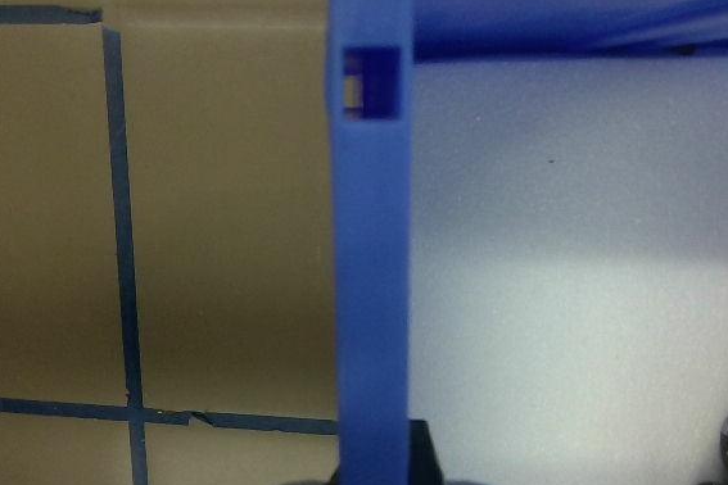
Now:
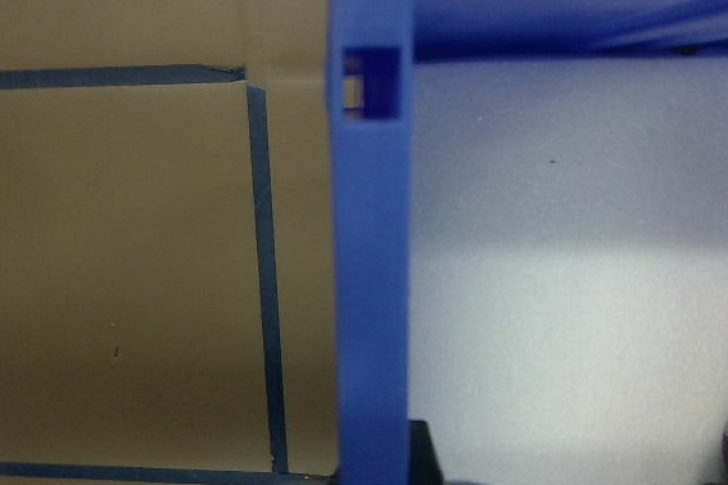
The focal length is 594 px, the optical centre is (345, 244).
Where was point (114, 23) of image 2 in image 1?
out of view
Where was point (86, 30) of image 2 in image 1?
out of view
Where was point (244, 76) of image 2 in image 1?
[100, 18]
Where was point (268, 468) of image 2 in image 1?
[124, 403]
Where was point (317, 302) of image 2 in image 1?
[170, 242]
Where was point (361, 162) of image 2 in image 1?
moved
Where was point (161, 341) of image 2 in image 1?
[22, 275]
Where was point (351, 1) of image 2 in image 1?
moved
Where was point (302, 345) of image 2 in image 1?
[155, 284]
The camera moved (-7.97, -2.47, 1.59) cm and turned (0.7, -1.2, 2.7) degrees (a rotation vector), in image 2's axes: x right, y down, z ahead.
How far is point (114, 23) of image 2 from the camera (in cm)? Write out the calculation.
Match in image 1: out of view, so can't triangulate
Estimated depth ≈ 31.6 cm
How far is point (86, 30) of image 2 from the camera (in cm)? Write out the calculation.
Match in image 1: out of view, so can't triangulate
Estimated depth ≈ 31.8 cm
